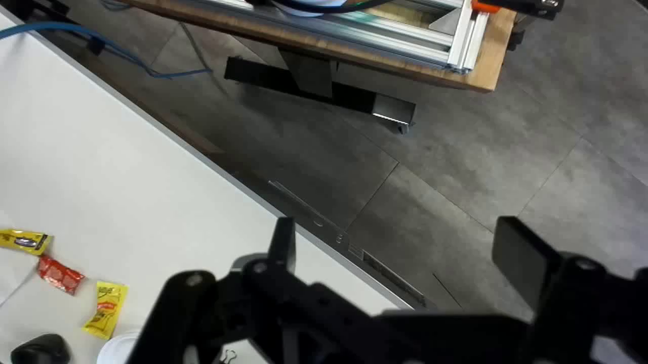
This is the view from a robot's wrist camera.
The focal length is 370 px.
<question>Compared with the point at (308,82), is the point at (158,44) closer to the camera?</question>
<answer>no</answer>
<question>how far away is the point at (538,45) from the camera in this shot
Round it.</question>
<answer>4 ft</answer>
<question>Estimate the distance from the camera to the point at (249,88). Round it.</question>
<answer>4 ft</answer>
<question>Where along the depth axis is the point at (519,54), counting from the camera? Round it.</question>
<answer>4 ft</answer>
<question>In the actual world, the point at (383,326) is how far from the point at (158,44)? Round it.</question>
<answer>5 ft</answer>
